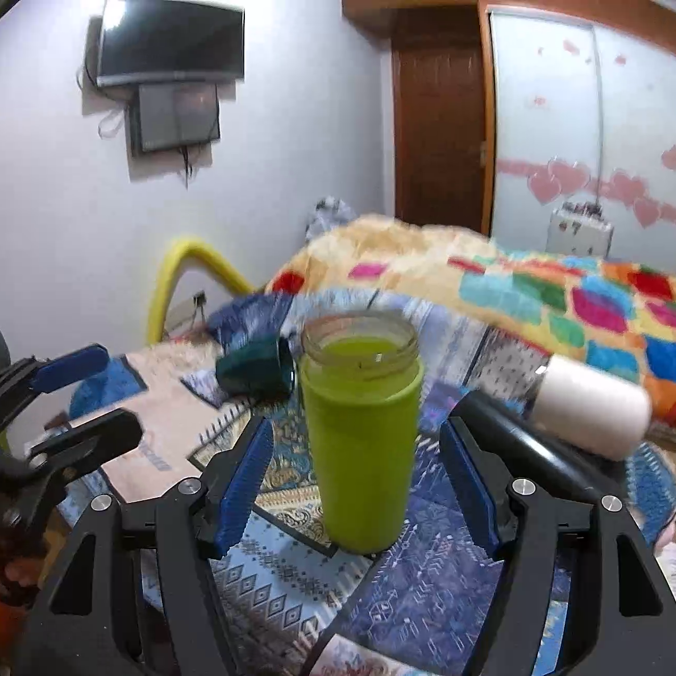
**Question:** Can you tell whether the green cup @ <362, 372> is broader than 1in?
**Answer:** yes

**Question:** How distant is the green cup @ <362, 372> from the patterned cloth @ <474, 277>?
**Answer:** 23.4in

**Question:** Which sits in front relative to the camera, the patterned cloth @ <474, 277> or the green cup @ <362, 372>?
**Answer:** the green cup

